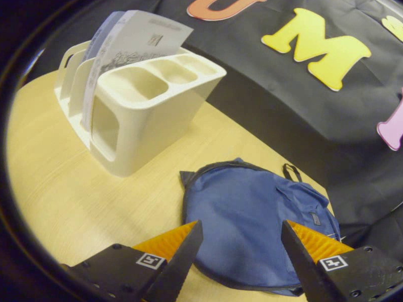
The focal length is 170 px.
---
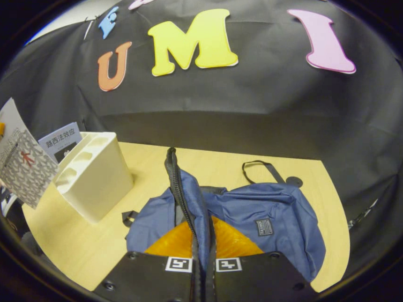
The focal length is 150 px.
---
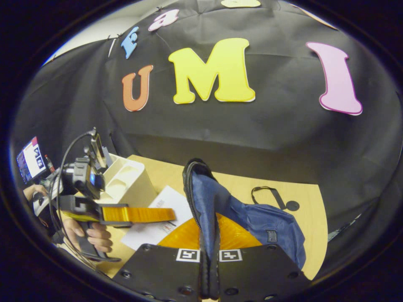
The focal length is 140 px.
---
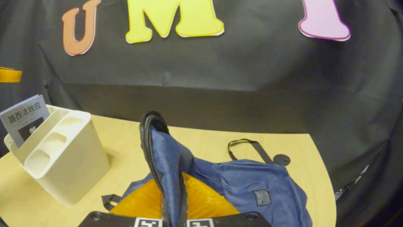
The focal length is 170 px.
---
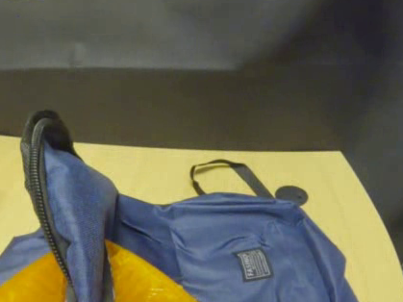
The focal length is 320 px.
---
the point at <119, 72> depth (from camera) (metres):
0.553
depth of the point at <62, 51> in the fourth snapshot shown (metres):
0.603
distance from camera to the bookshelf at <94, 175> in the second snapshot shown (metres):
0.310
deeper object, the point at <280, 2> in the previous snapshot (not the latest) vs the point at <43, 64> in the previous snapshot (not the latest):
point at <43, 64> in the previous snapshot (not the latest)
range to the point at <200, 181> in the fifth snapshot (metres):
0.547
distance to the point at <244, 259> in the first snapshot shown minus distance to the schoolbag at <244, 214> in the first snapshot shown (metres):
-0.061
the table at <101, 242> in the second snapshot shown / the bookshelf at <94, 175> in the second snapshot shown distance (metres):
0.201
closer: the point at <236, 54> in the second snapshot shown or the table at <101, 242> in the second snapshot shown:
table at <101, 242> in the second snapshot shown
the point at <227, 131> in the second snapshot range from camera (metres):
0.560
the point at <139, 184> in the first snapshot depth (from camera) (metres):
0.259
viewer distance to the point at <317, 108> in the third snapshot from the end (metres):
0.324
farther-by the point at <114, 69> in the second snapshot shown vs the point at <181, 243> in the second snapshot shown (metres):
0.499
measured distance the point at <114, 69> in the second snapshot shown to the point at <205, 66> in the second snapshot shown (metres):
0.490
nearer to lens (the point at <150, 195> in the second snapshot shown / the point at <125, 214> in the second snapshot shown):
point at <125, 214> in the second snapshot shown
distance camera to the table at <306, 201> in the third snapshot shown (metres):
0.386
